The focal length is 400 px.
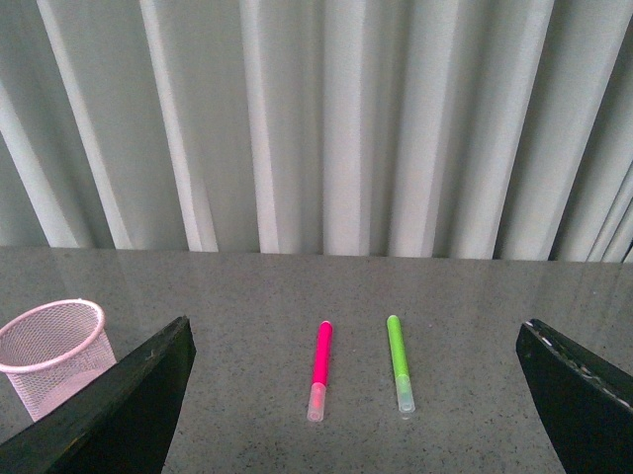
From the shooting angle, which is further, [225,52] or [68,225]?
[68,225]

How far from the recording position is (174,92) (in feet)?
1.705

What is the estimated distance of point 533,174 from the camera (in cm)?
57.4

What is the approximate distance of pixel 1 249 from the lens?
0.686m

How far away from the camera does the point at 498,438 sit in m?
0.360

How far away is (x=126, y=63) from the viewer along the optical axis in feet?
1.797

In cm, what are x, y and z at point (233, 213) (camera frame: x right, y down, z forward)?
(-14.1, -4.8, 66.7)

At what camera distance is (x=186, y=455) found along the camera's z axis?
35.0 centimetres

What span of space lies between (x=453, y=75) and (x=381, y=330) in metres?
0.334

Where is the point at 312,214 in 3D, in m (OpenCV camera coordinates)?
(-0.008, -0.046, 0.668)

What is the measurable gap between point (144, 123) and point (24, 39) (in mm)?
185

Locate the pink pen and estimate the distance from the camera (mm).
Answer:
(318,368), 421 mm

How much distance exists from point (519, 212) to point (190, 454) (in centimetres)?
55.5

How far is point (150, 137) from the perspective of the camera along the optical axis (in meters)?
0.613

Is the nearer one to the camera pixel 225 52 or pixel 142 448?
pixel 142 448

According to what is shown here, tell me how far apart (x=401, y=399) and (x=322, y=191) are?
0.347m

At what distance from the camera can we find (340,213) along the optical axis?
625mm

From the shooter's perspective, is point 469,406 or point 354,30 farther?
point 354,30
